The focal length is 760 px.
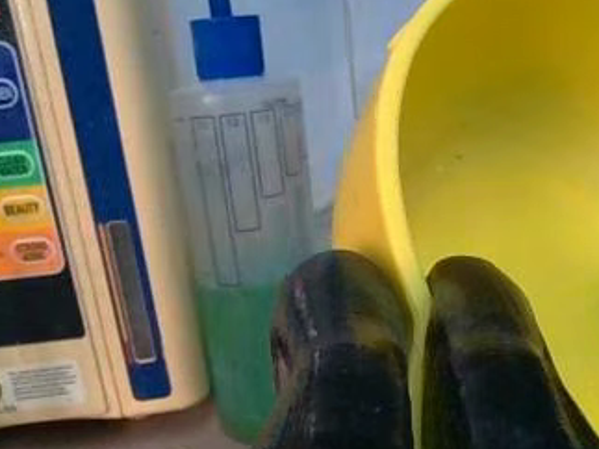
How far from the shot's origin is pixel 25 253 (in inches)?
13.05

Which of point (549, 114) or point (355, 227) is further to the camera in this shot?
point (549, 114)

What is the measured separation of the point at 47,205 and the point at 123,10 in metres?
0.088

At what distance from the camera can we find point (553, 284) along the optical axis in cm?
16.5

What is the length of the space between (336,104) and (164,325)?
0.225 metres

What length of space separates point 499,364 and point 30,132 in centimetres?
28.4

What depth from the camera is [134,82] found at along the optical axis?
0.319 m

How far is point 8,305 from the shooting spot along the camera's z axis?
0.337 meters

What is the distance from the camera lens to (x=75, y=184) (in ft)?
1.068

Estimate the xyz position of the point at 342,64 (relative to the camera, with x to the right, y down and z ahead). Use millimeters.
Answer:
(28, -107, 504)

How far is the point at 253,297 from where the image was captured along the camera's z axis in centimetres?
33.7

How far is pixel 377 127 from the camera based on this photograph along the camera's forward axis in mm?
105

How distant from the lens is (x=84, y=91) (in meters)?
0.316

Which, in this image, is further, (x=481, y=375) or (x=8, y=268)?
(x=8, y=268)

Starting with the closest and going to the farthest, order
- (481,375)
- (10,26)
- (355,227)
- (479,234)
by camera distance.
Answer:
(481,375) < (355,227) < (479,234) < (10,26)

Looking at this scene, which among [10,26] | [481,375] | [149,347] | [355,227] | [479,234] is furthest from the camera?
[149,347]

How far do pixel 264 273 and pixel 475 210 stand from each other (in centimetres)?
18.0

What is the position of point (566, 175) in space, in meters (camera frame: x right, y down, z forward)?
(0.064, -0.012, 0.176)

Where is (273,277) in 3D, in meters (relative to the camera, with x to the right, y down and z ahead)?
(-0.012, 0.024, 0.336)

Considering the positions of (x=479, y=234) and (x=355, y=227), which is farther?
(x=479, y=234)

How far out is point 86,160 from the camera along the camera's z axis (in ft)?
1.061

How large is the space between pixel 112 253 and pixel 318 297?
0.262 metres

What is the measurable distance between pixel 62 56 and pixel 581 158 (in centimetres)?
21.8
